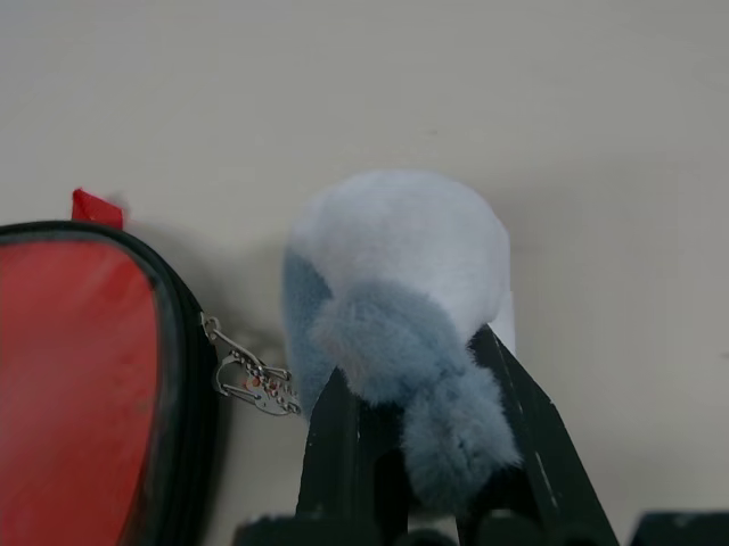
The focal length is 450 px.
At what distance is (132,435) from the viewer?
132 millimetres

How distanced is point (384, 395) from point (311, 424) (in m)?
0.011

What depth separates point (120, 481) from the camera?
5.02 inches

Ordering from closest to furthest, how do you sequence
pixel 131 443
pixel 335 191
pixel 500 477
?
pixel 500 477 → pixel 335 191 → pixel 131 443

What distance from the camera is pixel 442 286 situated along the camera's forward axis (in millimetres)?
72

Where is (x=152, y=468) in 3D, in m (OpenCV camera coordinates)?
(-0.059, 0.056, 0.127)

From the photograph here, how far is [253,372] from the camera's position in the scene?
14.9 centimetres

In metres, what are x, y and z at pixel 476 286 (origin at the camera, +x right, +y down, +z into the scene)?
(0.020, 0.002, 0.078)

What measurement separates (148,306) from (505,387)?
4.80 inches

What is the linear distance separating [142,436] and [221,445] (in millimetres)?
25

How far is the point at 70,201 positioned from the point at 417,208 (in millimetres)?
188

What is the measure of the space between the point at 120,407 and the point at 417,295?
0.371 ft

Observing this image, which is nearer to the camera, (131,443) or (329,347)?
(329,347)

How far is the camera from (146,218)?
19.4 centimetres

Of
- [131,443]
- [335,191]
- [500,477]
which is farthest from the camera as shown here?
[131,443]

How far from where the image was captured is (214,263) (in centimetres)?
17.7

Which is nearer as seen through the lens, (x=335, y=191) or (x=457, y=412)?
(x=457, y=412)

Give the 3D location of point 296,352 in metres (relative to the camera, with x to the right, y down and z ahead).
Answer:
(-0.014, 0.019, 0.105)

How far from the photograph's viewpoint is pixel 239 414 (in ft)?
0.482

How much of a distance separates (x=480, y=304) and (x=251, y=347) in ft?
0.332

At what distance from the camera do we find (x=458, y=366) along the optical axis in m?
0.063

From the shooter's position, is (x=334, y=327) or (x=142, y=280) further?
(x=142, y=280)

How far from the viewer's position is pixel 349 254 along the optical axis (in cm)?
8.1
